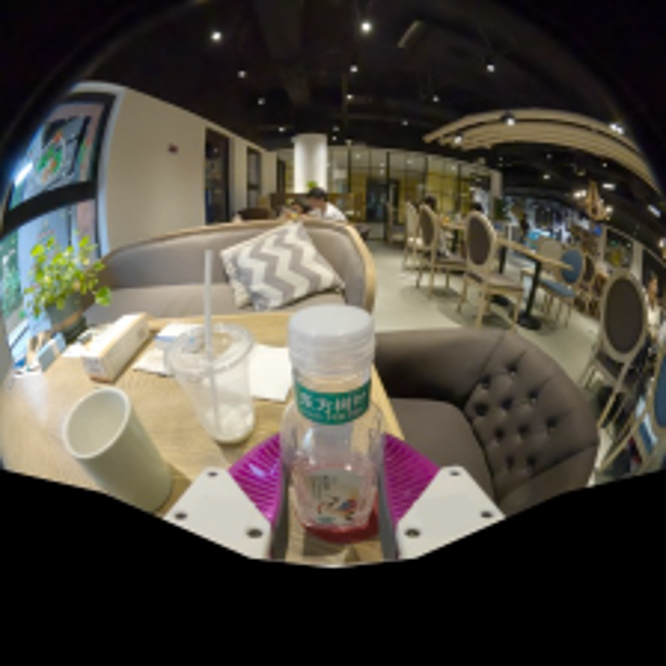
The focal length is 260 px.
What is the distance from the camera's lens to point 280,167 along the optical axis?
18.025ft

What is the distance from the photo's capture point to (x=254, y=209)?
3459 millimetres

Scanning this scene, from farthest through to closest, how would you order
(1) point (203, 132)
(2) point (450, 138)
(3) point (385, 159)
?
(3) point (385, 159) > (2) point (450, 138) > (1) point (203, 132)

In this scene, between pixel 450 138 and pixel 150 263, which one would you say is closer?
pixel 150 263

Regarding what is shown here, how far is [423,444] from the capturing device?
536 mm

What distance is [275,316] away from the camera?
1.704 ft

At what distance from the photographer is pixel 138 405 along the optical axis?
27.0 cm

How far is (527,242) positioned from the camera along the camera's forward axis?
4755mm

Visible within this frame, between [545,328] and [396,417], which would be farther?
[545,328]

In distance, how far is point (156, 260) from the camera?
1236 mm

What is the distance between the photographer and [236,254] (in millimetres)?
1156

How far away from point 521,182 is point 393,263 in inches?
179.52

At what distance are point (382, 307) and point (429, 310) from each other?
1.544ft

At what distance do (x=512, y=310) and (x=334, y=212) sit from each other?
225.3 centimetres

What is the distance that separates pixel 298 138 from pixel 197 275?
14.049 ft

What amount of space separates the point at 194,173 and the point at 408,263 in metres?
3.508

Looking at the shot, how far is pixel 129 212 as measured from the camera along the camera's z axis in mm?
1453

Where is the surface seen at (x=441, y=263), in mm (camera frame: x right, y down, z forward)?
(1103, -705, 2433)

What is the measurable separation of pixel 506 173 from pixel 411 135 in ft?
9.191

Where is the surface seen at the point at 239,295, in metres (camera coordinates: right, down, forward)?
(-0.430, -0.166, 1.128)

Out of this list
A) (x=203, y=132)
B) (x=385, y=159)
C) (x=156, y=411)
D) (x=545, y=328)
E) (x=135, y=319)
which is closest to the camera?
(x=156, y=411)

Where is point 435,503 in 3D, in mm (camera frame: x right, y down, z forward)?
(38, 63, 74)

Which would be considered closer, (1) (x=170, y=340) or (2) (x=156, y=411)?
(2) (x=156, y=411)
